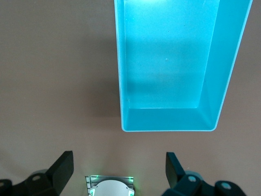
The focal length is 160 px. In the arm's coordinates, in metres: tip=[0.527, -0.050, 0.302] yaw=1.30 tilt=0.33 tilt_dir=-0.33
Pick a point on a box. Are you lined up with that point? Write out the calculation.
Box: pixel (167, 122)
Spot straight below the gripper: (128, 72)
Gap right in the image ≈ 0.106 m
Gap up in the image ≈ -0.120 m
Image right, in the arm's axes = (cos(yaw), sin(yaw)) = (cos(1.30), sin(1.30)) = (0.267, 0.964)
Image up, in the arm's axes = (-sin(yaw), cos(yaw)) = (-0.964, 0.267)
Move = gap right × image right + gap up × image up = 0.106 × (0.267, 0.964) + (-0.120) × (-0.964, 0.267) = (0.144, 0.070) m
Goal = tip + move = (0.527, -0.050) + (0.144, 0.070) = (0.671, 0.020) m
Length of the move = √(0.144² + 0.070²) = 0.160 m
Lined up (within 0.02 m)? 0.160 ≥ 0.02, so no
